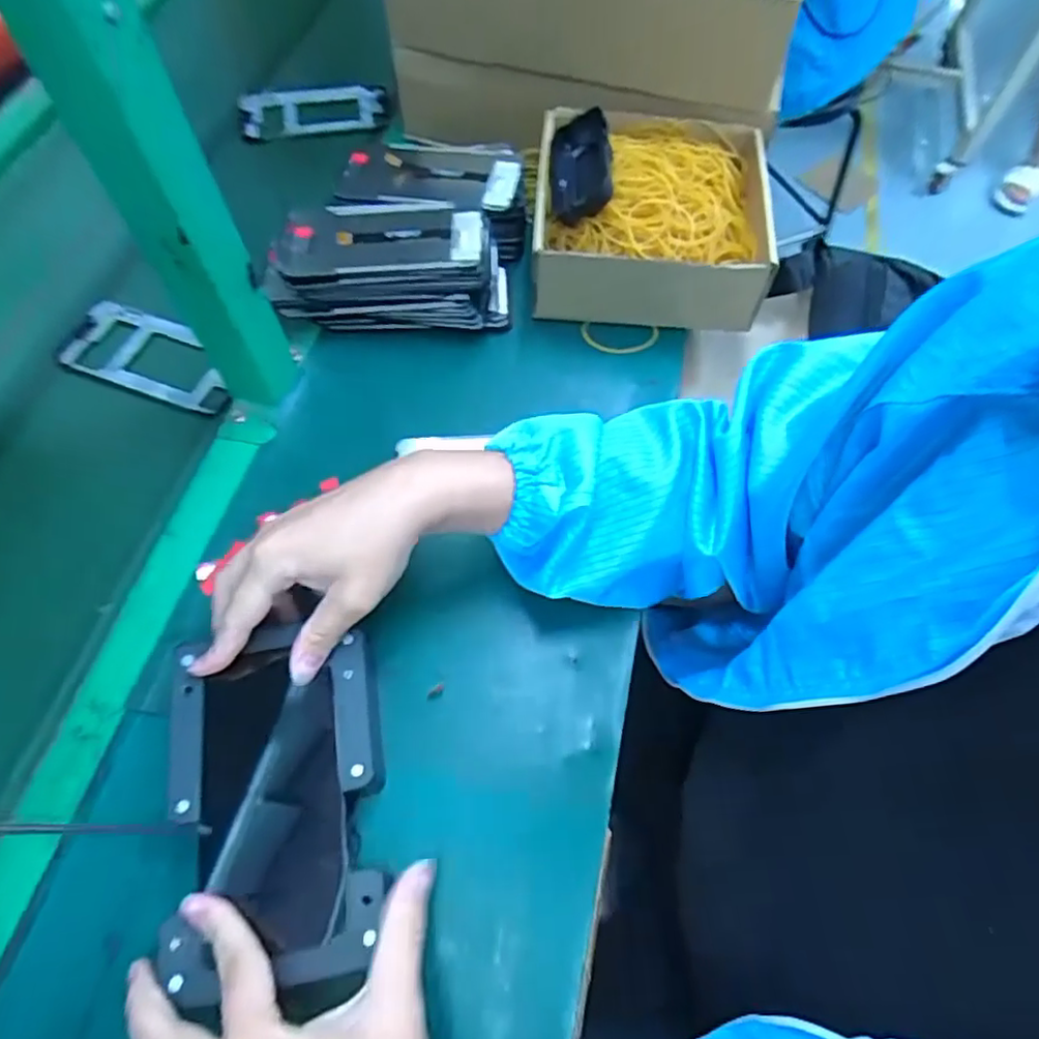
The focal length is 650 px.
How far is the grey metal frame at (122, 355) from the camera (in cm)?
55.0
